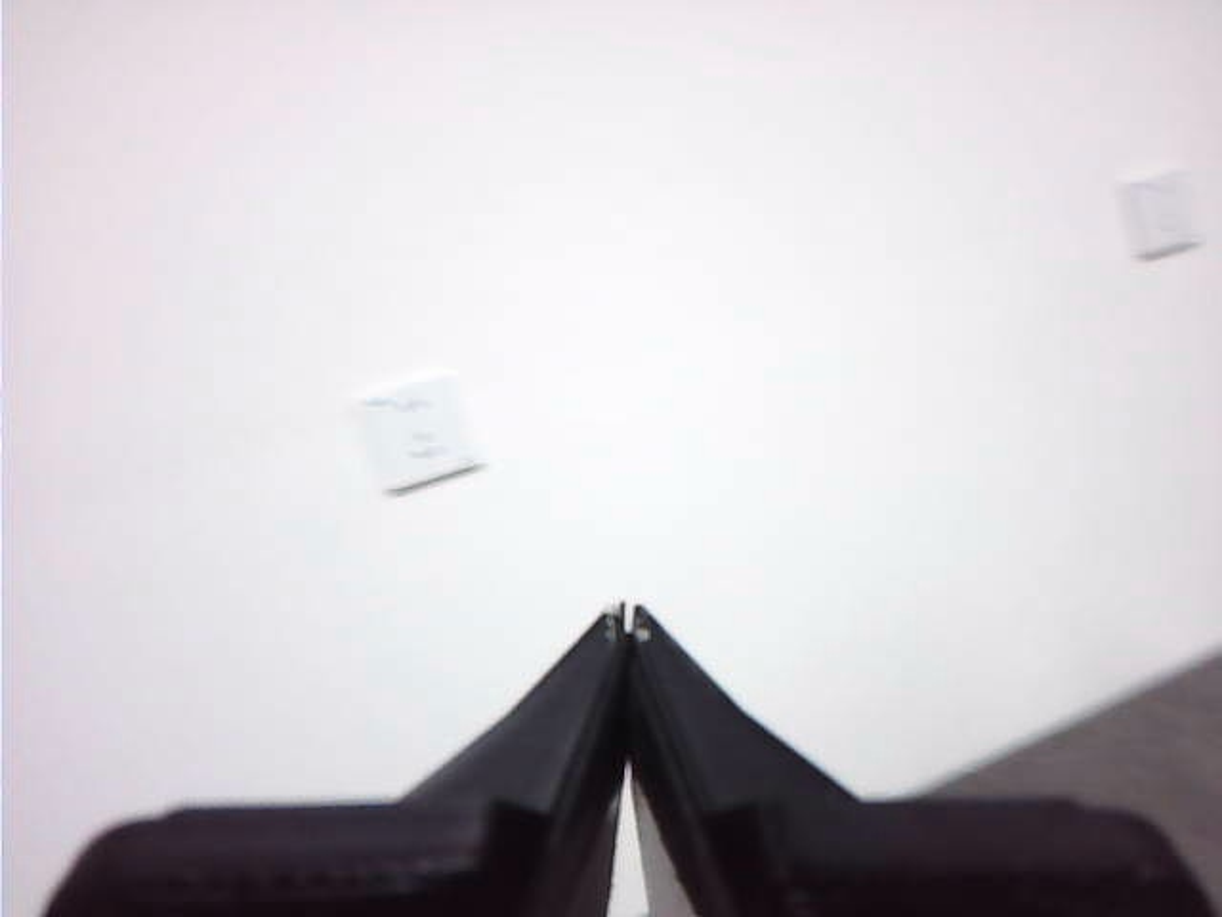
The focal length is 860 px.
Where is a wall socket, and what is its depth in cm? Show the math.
Location: (417, 430)
Edges: (401, 383), (434, 485)
Size in pixels = √((434 − 401)² + (485 − 383)²) = 107 px
Physical size ≈ 9.6 cm
Depth = focal length × physical size ÷ size in pixels = 860 × 9.6 ÷ 107 = 77.2 cm
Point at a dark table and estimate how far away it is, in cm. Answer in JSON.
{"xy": [1127, 734], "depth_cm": 90.0}
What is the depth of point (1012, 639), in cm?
94.4
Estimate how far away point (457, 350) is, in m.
0.786
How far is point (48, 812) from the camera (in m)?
0.731
